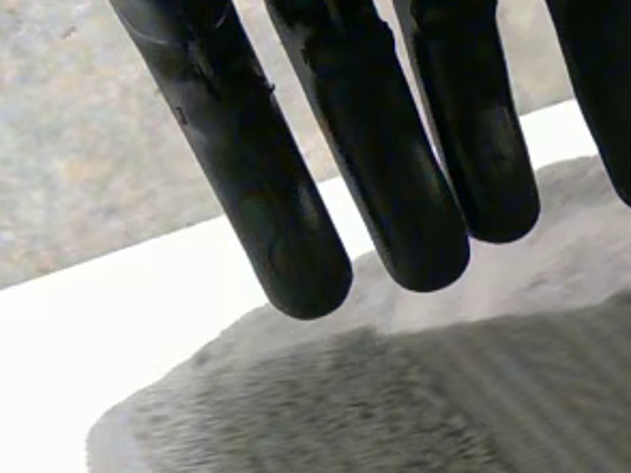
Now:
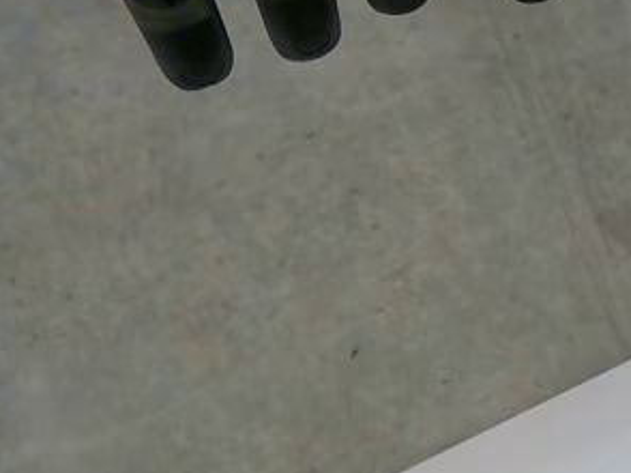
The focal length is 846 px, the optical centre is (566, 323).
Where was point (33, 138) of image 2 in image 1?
out of view
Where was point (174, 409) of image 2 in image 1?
out of view
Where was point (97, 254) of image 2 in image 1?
out of view
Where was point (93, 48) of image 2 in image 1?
out of view
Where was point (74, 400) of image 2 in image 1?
out of view
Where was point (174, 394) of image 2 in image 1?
out of view
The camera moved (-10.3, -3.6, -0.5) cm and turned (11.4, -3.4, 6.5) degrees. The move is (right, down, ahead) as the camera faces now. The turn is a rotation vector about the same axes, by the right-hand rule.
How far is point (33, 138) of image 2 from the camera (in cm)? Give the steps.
Same point in image 1: out of view, so can't triangulate
Depth ≈ 56.9 cm
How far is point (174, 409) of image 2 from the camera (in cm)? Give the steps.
Same point in image 1: out of view, so can't triangulate
Depth ≈ 60.7 cm
